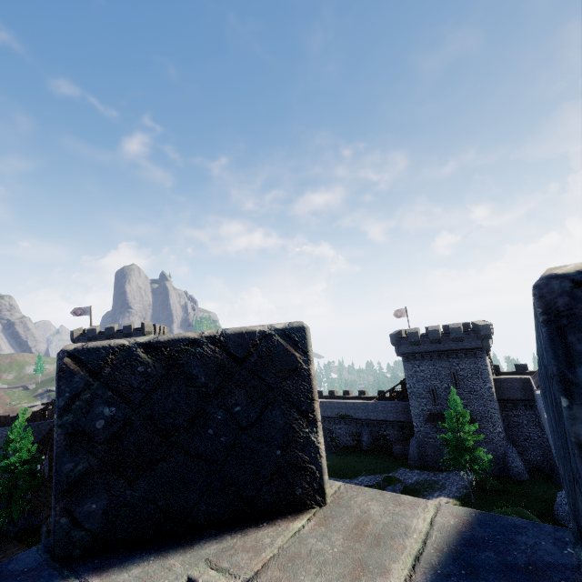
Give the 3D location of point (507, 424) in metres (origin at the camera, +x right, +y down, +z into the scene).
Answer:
(26.39, 16.21, 35.41)

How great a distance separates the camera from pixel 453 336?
3609 centimetres

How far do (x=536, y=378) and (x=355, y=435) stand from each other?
28624mm

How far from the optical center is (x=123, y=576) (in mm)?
1200

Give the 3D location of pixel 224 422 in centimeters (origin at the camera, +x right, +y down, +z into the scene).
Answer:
(-36, 70, 155)

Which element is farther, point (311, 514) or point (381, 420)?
point (381, 420)

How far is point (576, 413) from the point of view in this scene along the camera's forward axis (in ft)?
2.44

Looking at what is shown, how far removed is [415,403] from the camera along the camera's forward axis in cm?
3903

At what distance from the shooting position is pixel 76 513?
1383 millimetres

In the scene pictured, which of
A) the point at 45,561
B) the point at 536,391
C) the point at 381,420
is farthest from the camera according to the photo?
the point at 381,420

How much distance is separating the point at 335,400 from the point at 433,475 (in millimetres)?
18189

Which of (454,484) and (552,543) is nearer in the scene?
(552,543)

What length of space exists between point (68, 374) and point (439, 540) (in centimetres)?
188

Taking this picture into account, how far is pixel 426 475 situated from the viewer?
114ft

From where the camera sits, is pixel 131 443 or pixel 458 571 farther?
pixel 131 443

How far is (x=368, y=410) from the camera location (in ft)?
150

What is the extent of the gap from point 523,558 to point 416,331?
135 feet

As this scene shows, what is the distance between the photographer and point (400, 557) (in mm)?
1136

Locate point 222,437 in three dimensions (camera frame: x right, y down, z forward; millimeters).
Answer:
(-362, 775, 1536)

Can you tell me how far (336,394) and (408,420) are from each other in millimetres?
15053

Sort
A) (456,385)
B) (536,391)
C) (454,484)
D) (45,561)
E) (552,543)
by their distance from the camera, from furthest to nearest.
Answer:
(456,385)
(454,484)
(536,391)
(45,561)
(552,543)

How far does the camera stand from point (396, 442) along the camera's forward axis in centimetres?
4219

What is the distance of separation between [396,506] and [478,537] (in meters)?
0.37
